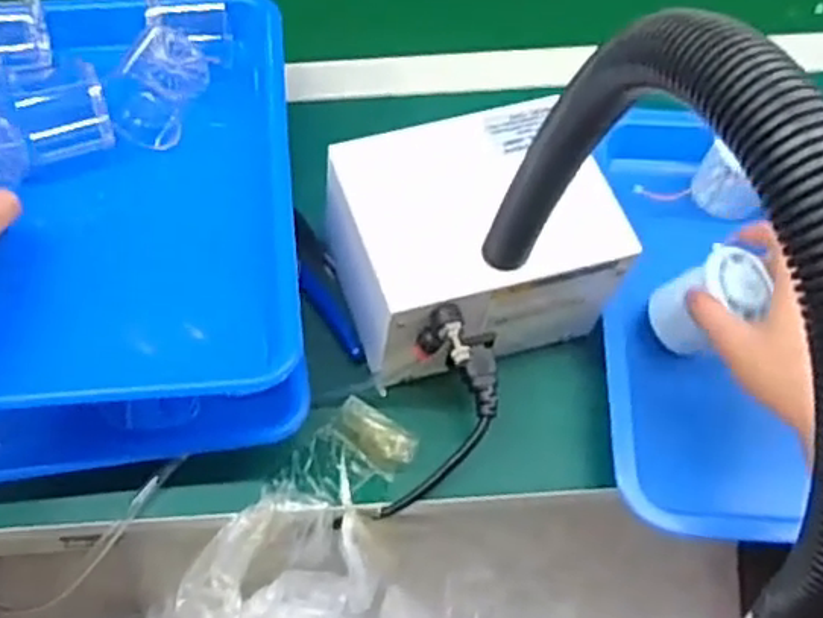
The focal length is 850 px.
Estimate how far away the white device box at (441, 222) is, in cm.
55.4
